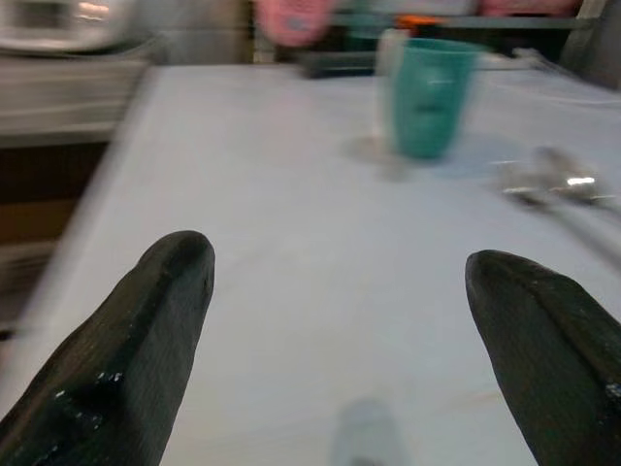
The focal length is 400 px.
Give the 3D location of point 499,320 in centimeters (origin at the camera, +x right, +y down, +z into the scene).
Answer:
(4.0, 2.0, 8.5)

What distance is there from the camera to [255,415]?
0.479ft

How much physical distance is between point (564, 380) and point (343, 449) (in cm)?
9.5

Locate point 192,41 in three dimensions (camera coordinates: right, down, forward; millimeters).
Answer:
(-312, -478, 989)

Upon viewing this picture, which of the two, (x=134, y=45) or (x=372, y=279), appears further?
(x=134, y=45)

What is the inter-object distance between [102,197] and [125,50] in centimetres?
64.2

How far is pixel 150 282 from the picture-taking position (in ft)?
0.235

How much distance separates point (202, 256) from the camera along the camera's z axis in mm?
92

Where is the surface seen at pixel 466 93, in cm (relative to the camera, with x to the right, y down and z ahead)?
(12.2, -11.1, 31.9)

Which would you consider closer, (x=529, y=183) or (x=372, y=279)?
(x=372, y=279)

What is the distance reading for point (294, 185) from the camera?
0.310 metres

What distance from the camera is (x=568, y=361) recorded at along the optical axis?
0.063 m

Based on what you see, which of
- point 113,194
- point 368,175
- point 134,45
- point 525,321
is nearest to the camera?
point 525,321

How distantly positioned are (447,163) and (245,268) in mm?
228

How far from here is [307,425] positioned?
14.4cm

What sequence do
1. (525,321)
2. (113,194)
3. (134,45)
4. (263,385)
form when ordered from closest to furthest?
(525,321) → (263,385) → (113,194) → (134,45)

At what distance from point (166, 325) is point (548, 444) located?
0.231 ft

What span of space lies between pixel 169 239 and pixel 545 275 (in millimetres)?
81

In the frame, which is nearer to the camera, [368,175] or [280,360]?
[280,360]

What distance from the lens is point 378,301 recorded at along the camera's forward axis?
0.661 feet

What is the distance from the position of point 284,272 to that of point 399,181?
15.2cm

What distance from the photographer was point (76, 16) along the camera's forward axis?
703 mm

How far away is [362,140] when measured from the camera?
1.321 ft
